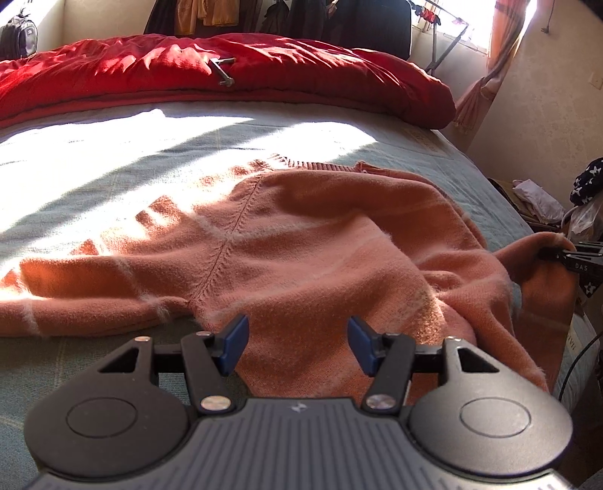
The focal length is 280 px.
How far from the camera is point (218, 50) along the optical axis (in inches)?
24.85

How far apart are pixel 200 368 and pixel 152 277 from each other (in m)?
0.170

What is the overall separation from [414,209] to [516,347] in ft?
0.728

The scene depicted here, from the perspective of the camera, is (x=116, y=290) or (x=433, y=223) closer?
(x=116, y=290)

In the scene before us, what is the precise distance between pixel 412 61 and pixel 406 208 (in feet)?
8.875

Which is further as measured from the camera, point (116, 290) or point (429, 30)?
point (429, 30)

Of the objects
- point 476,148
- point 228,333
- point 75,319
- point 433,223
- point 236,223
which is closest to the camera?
point 228,333

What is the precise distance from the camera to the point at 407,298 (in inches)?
6.75

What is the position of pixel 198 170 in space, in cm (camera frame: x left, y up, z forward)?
(13.9, 11.7, 36.2)

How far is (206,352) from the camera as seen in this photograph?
8.3cm

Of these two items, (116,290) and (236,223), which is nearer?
(116,290)

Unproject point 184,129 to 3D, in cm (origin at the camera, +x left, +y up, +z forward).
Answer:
(20.5, 22.4, 44.1)

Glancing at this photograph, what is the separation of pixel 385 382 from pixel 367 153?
507mm

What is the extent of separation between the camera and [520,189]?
3.244 feet

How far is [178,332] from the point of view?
204 mm

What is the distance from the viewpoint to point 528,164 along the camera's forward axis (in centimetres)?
119.7

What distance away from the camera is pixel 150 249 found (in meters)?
0.244

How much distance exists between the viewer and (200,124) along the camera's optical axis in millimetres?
461

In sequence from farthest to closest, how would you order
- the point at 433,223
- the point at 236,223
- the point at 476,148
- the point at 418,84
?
the point at 476,148, the point at 418,84, the point at 433,223, the point at 236,223

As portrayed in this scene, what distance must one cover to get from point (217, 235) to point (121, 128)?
36.9cm

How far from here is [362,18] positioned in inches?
53.51

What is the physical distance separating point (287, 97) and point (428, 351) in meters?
0.689

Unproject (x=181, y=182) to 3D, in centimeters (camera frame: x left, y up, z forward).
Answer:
(15.4, 9.4, 33.9)
